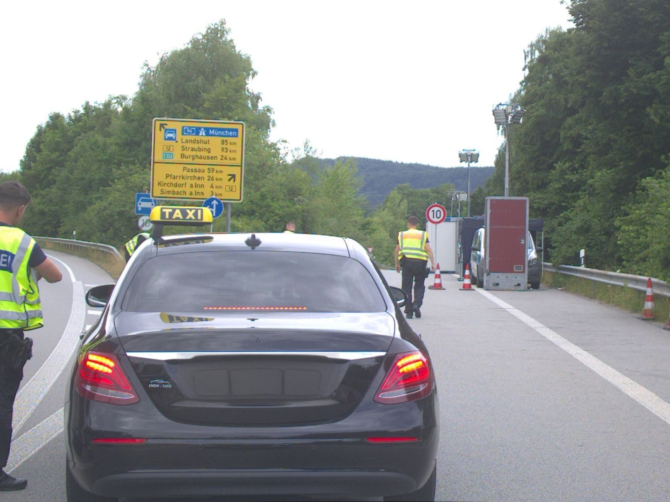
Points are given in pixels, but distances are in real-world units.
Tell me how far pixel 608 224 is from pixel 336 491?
1653 inches

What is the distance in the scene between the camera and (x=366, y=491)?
6295 mm

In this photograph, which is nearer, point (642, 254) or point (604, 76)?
point (642, 254)

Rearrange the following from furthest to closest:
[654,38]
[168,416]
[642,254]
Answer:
[654,38]
[642,254]
[168,416]

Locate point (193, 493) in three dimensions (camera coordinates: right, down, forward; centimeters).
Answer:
(-62, 105, 629)

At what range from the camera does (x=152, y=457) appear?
20.5 feet

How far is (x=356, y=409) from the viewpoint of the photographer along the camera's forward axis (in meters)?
6.28

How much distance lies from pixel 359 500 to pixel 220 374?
2.70 ft

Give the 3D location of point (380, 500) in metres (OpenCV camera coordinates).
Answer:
(0.20, 1.10, 6.36)

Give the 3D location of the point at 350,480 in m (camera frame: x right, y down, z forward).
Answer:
(0.07, 1.01, 6.37)

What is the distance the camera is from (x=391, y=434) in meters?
6.41

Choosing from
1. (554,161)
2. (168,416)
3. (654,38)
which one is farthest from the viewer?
(554,161)

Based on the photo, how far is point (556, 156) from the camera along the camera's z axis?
6031 centimetres

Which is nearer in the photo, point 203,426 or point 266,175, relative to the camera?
point 203,426

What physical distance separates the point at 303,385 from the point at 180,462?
2.07 ft

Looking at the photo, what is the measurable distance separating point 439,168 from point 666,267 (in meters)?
13.0

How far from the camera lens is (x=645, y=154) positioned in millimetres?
42290

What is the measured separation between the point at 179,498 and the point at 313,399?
72 centimetres

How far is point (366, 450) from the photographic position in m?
6.26

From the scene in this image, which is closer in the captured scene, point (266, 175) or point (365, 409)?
point (365, 409)

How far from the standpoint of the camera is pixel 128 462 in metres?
6.22

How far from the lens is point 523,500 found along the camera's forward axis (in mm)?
8088

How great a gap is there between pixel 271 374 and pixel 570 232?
43178 millimetres
